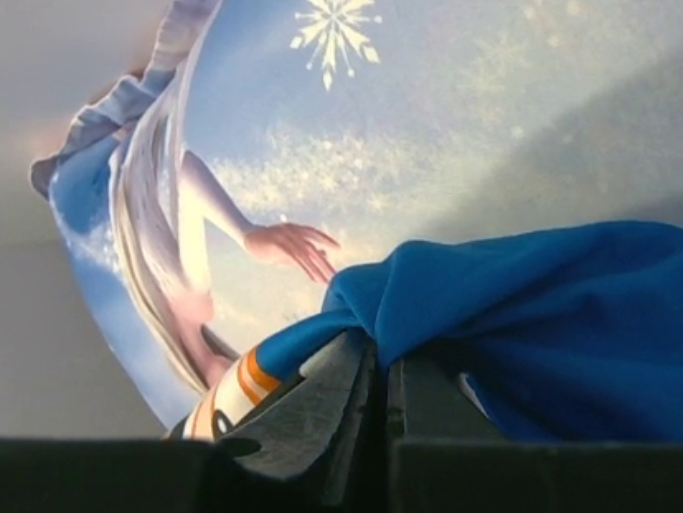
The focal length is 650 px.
How far away from the viewer does the point at [386, 71] sit? Round it.

around 7 in

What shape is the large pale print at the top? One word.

Snowflake

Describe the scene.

A dark gripper at the bottom is close to a bunched blue cloth with an orange-striped white part at one end. Behind it is a ruffled fabric item printed with a pale-haired figure and snowflakes. A plain grey surface shows at the left.

What's the camera's distance to the point at [343, 235]? Round it.

around 8 in

From where this photo was taken, how far away is the pillowcase @ [517, 50]? Round it.

around 6 in

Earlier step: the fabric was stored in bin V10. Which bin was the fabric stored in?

Bin V10

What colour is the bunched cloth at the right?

The bunched cloth is blue.

Check whether the distance from the camera to the point at [654, 25] is below 11 in.

yes

